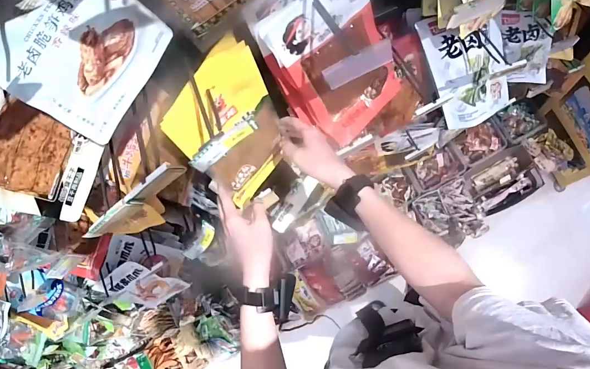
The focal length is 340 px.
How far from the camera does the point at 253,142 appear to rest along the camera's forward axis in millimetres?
557

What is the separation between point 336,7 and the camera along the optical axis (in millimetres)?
446

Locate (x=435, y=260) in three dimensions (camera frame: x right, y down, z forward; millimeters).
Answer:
(170, 91, 382)

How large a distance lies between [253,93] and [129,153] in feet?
0.792

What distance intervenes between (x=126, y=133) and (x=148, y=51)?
0.223 meters

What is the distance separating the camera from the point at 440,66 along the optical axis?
0.653 m

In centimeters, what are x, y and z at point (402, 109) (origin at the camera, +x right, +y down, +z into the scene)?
(23.9, -17.4, 73.7)

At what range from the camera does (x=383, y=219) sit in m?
0.434

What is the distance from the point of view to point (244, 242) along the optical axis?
1.553 feet

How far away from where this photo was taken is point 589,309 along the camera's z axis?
934 mm

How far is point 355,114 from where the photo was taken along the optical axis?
591 millimetres

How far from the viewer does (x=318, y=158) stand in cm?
50.5

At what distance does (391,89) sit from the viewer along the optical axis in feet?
1.997

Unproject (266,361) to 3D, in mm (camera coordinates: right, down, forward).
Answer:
(-46, 231, 409)
